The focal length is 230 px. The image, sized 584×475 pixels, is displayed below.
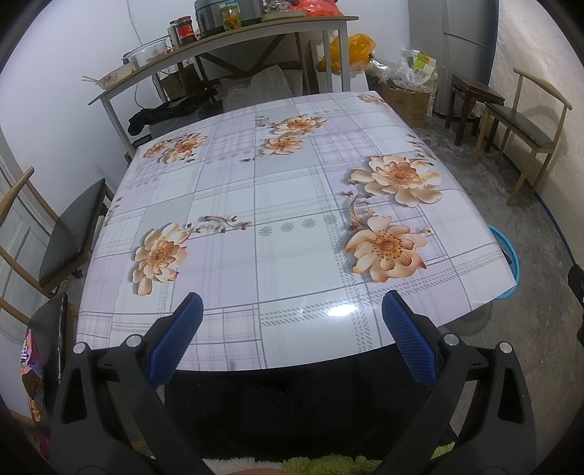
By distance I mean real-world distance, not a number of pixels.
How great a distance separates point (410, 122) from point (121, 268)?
1.67 meters

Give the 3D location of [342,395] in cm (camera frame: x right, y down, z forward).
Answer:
(4.3, 14.1, 15.4)

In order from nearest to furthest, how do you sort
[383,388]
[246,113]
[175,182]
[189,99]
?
[383,388], [175,182], [246,113], [189,99]

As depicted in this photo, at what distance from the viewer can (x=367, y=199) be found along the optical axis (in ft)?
0.87

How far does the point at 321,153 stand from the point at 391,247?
0.20 m

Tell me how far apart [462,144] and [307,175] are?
1.50m

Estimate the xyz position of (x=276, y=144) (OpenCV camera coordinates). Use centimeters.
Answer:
(-2.9, -15.7, 37.9)

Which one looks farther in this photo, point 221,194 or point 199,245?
point 221,194

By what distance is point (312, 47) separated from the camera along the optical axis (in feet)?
4.78

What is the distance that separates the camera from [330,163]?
0.32 metres

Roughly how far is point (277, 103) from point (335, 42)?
141.1cm

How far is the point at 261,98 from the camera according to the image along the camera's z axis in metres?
1.17

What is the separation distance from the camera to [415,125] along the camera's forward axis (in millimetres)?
1269

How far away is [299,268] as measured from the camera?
0.22 meters

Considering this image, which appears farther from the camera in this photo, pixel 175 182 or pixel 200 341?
pixel 175 182

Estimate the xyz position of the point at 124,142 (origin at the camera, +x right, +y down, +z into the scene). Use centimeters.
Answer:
(-87.4, -47.0, 84.9)

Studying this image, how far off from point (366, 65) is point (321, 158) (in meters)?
1.60

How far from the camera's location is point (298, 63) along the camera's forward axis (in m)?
1.25

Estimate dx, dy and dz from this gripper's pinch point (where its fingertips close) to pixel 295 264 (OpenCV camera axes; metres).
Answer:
(0.003, -0.003, 0.090)

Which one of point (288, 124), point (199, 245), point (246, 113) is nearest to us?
point (199, 245)

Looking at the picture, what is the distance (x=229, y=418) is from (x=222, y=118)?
622mm

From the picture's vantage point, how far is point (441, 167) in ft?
0.94

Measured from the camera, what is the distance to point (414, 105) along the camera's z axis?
1147mm

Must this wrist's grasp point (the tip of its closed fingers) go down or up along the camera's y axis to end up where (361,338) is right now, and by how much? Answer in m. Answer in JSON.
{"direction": "down", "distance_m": 0.053}

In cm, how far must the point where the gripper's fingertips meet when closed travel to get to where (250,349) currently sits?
8.8

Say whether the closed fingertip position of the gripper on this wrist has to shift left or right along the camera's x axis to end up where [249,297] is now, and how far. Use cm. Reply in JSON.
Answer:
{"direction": "left", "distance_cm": 4.2}

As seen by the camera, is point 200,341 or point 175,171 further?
point 175,171
